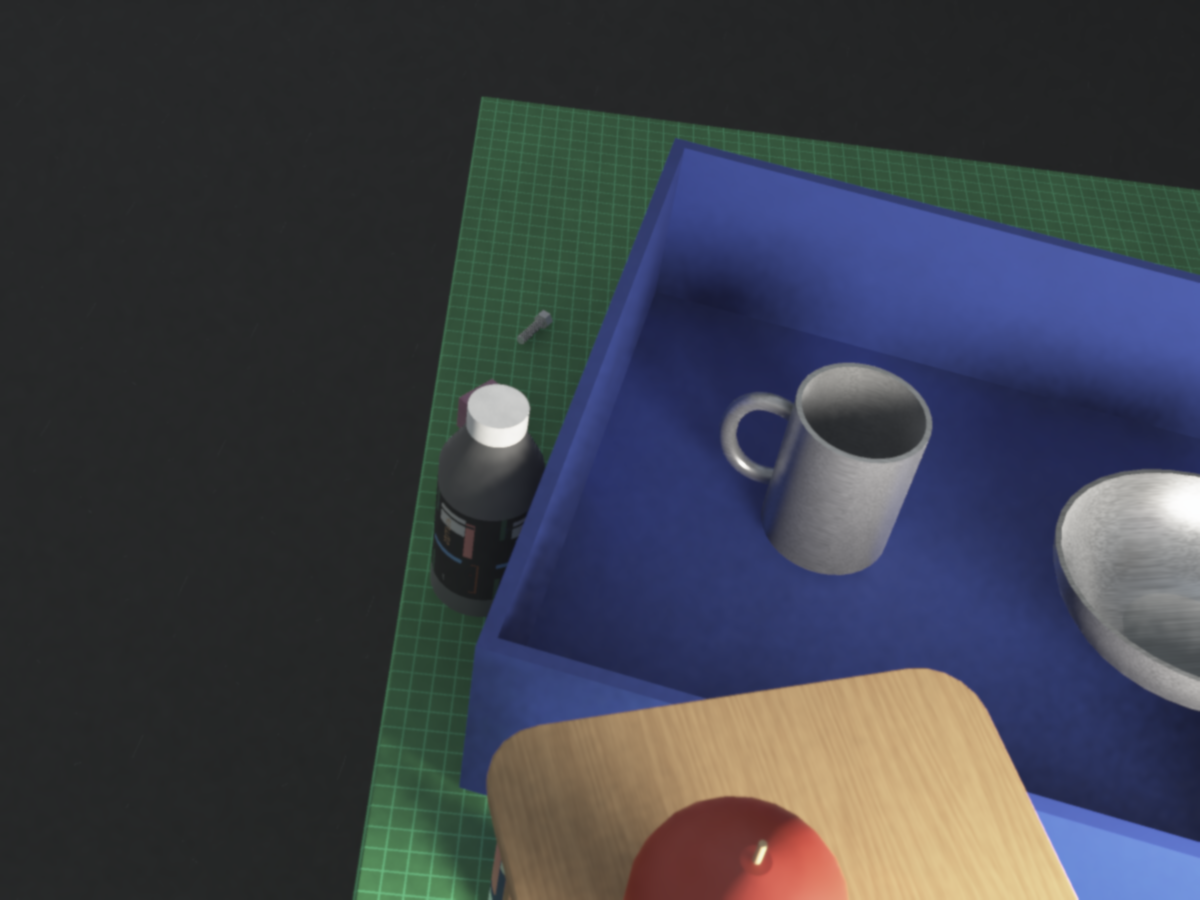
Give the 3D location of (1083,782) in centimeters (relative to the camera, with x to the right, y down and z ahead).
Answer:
(25.3, 17.4, 82.9)

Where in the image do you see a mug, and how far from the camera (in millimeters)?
[826, 484], 853 millimeters

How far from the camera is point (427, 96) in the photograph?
256.1cm

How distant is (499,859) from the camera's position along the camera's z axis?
27.58 inches

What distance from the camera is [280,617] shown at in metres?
1.84

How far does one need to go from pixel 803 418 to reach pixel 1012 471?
0.20m

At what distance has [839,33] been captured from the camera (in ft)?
9.33

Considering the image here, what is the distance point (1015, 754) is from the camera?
836 millimetres

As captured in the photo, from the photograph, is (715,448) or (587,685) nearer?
(587,685)

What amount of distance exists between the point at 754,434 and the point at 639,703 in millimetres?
310

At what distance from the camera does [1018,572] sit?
3.024 ft

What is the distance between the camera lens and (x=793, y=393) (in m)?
1.00

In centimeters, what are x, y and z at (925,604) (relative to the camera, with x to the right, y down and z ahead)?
(18.4, 8.7, 89.7)

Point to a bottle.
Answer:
(483,498)

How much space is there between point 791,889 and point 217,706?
4.496ft

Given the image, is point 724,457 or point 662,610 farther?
point 724,457

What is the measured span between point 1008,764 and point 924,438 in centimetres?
28.4

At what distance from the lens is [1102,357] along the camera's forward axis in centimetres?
99.2

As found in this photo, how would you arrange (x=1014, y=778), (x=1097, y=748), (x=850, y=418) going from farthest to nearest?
(x=850, y=418) > (x=1097, y=748) > (x=1014, y=778)
